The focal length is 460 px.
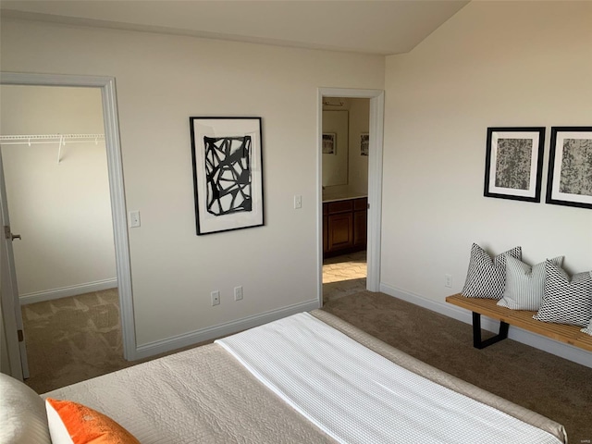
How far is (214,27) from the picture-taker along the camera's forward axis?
126 inches

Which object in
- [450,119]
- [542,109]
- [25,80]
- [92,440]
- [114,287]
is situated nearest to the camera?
[92,440]

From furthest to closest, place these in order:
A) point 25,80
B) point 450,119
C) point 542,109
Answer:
point 450,119 → point 542,109 → point 25,80

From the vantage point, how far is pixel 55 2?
2568 millimetres

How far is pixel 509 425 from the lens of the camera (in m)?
1.71

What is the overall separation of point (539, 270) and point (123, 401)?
2907 millimetres

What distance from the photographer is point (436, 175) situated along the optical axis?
4.24 meters

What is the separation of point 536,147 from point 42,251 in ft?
15.2

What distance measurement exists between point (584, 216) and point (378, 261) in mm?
2065

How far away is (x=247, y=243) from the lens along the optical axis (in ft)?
13.1

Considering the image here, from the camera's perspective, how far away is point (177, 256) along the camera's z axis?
143 inches

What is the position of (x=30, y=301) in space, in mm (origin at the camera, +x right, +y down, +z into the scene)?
(-2703, 807, 4719)

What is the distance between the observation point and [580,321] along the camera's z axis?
3047mm

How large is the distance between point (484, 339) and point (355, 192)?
3307 mm

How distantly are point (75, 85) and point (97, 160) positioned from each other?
1985mm

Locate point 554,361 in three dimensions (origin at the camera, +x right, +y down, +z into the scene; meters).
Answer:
(1.93, 1.04, 3.45)

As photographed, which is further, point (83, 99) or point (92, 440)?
point (83, 99)

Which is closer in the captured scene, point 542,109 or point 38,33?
point 38,33

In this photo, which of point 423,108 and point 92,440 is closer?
point 92,440

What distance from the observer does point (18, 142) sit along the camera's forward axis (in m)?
4.44

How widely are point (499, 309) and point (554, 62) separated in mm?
1820

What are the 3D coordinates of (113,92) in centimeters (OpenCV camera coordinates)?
(-124, -89, 315)

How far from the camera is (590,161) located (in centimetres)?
317
